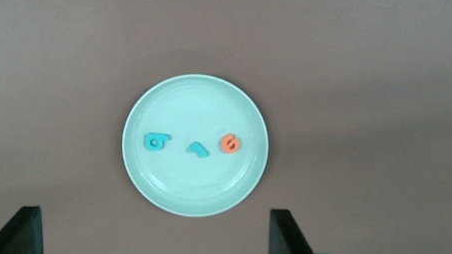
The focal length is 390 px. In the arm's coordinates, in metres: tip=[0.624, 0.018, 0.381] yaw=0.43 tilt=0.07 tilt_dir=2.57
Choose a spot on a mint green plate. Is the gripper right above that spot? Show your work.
Mint green plate: at (194, 109)
Where the gripper would land: (185, 104)
Error right in the picture ≈ 0.013 m
Error up in the picture ≈ -0.007 m
Picture right, in the arm's axes = (cos(yaw), sin(yaw)) = (cos(0.43), sin(0.43)) = (0.909, 0.417)
Picture up, in the arm's axes = (-sin(yaw), cos(yaw)) = (-0.417, 0.909)
Move = error right × picture right + error up × picture up = 0.013 × (0.909, 0.417) + (-0.007) × (-0.417, 0.909) = (0.015, -0.001) m
Target = tip + move = (0.624, 0.018) + (0.015, -0.001) = (0.639, 0.017) m
Length of the move = √(0.015² + (-0.001)²) = 0.015 m
Lined up (within 0.02 m)? 0.015 < 0.02, so yes
